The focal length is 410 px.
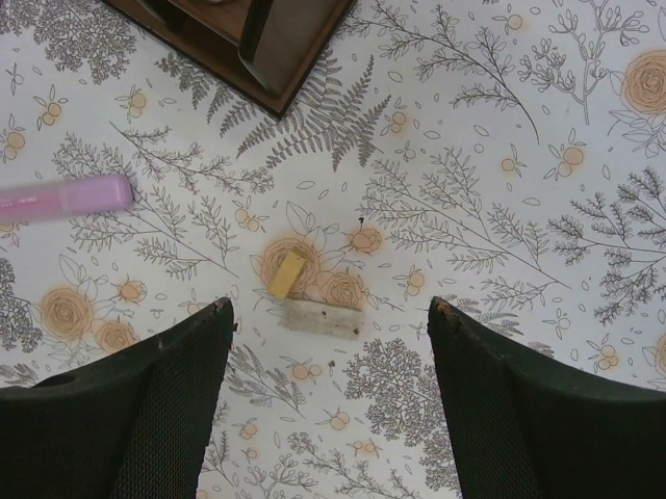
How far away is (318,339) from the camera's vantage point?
0.959 feet

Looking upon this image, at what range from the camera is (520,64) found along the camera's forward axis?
261 millimetres

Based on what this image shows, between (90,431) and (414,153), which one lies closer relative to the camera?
(90,431)

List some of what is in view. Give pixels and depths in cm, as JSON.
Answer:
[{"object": "whitish block", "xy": [324, 317], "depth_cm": 27.9}, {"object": "tan block", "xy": [288, 272], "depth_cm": 26.5}]

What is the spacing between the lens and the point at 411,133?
0.887 feet

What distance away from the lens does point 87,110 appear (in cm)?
28.0

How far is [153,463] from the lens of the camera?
0.085 metres

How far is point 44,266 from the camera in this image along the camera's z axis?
0.297m

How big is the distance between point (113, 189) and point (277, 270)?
0.120 meters

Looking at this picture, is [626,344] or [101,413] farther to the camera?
[626,344]

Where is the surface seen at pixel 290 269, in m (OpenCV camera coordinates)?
(-0.027, 0.010, 0.265)

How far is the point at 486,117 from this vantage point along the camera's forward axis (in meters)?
0.267

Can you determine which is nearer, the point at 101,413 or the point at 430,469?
the point at 101,413

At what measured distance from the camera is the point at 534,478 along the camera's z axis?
0.072 metres

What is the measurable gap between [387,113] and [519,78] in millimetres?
88

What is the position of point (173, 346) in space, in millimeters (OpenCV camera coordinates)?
(-38, 22, 98)

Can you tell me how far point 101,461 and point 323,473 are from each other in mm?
275

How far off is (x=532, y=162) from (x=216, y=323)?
233 mm
